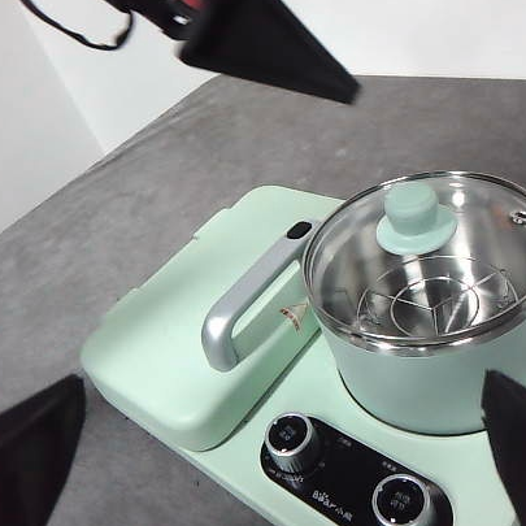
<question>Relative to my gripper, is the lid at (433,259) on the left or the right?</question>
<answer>right</answer>
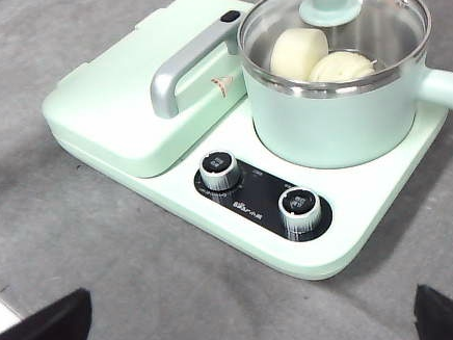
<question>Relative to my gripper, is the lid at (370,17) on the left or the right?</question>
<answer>right</answer>
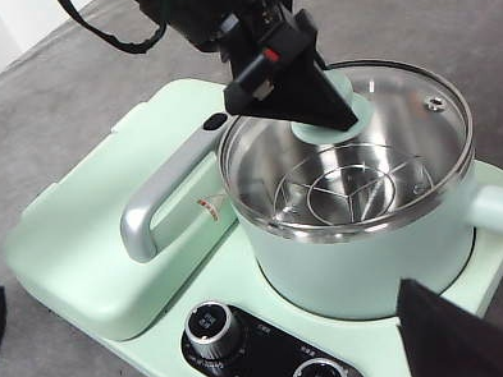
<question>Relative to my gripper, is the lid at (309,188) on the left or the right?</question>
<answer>right</answer>
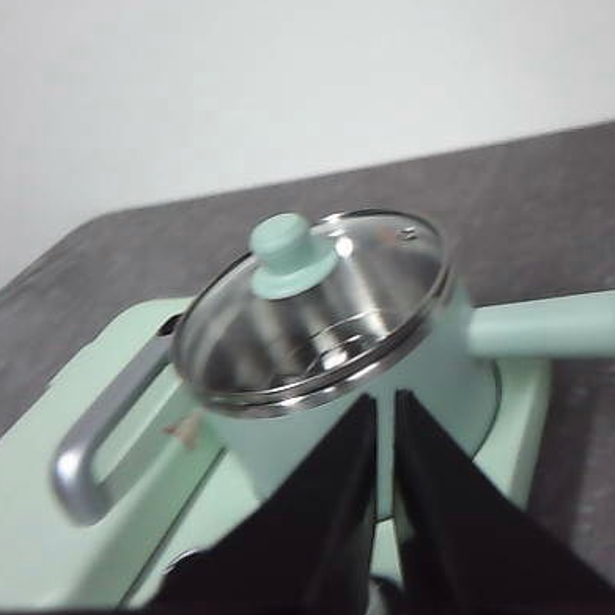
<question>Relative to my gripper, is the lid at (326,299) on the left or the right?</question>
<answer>left</answer>
